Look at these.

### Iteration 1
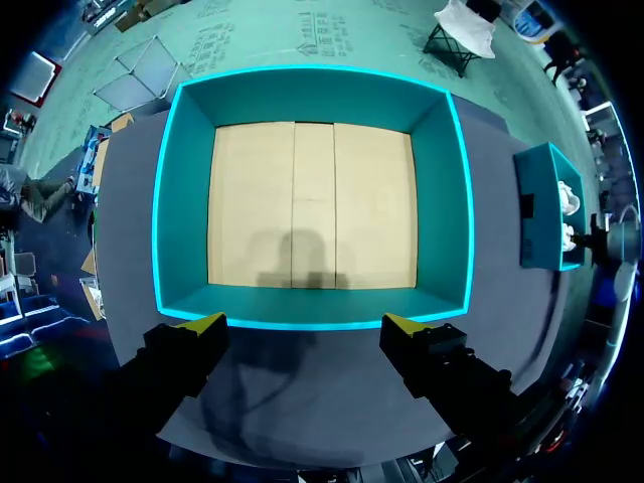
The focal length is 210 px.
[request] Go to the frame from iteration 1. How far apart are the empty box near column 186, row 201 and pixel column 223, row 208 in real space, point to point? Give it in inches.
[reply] 3 inches
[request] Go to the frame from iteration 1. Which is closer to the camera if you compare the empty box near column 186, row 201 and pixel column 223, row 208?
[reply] The empty box near column 186, row 201

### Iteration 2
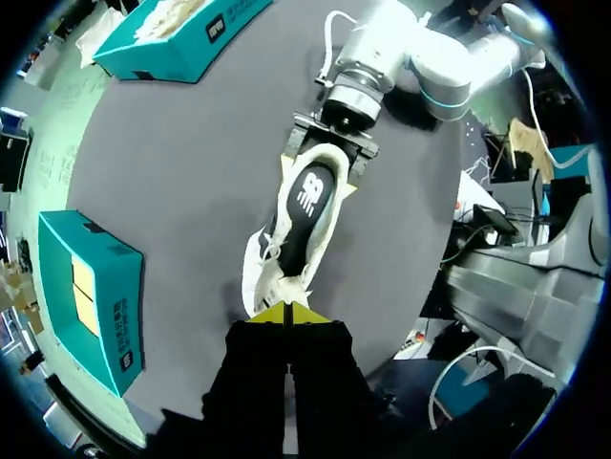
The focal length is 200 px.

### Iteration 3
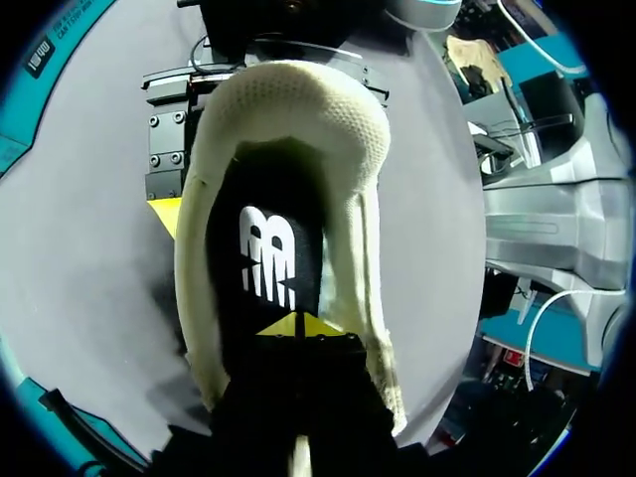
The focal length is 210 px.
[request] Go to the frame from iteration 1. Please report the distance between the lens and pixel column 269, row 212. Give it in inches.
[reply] 13 inches

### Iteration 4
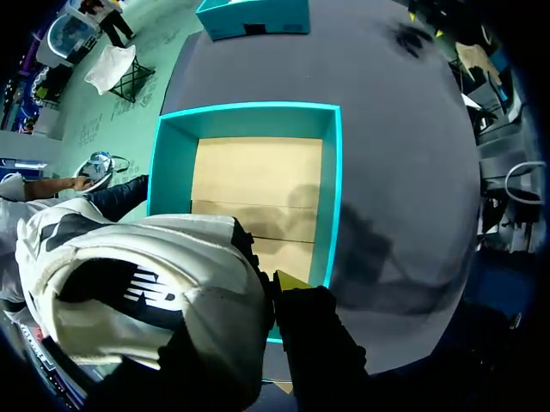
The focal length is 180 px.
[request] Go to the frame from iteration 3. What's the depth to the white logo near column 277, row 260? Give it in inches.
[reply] 4 inches
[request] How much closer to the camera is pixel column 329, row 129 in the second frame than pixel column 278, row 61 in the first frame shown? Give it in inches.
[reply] 3 inches
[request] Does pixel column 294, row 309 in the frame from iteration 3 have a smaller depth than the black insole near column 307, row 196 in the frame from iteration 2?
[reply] Yes
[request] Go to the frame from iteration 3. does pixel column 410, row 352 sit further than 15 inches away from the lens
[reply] No
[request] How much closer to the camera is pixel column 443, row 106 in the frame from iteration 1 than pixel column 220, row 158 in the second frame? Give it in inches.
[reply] 4 inches
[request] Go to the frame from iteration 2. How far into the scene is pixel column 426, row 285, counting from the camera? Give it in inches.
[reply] 15 inches
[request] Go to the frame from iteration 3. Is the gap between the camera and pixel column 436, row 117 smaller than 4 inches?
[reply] No
